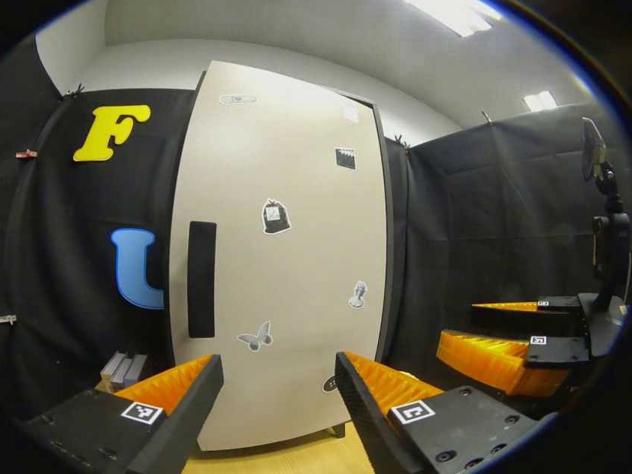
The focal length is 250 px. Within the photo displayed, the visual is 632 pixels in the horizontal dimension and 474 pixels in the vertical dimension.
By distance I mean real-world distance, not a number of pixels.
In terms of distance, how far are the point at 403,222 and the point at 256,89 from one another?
1.014 m

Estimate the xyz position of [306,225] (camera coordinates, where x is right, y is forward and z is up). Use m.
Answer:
(-0.012, 0.335, 0.018)

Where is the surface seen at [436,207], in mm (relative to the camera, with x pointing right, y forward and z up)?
(611, 1100, 166)

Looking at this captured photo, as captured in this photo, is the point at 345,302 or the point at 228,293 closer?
the point at 228,293

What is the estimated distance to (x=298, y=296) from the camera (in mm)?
322

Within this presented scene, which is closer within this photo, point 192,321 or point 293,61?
point 192,321

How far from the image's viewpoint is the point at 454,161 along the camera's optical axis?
102.2 cm

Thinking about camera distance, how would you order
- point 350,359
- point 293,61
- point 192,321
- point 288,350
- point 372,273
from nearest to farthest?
point 350,359 → point 192,321 → point 288,350 → point 372,273 → point 293,61

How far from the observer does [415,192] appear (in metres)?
1.198

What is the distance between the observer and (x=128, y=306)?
0.571 m

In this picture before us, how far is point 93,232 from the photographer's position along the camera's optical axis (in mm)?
540

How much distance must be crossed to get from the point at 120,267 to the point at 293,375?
661mm

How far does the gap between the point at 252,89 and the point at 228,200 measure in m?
0.234

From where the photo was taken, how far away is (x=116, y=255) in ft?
1.885

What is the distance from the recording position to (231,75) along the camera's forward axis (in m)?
0.315

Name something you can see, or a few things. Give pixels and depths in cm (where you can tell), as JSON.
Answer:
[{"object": "long black vertical handle", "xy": [201, 279], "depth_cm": 26.6}, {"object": "light wooden desk", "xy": [280, 473]}, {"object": "tall pale grey cabinet", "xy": [280, 270], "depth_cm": 31.4}, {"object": "butterfly sticker", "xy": [257, 339], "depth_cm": 29.0}]

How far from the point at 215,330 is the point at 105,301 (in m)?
0.617

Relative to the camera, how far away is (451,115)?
151.3 cm
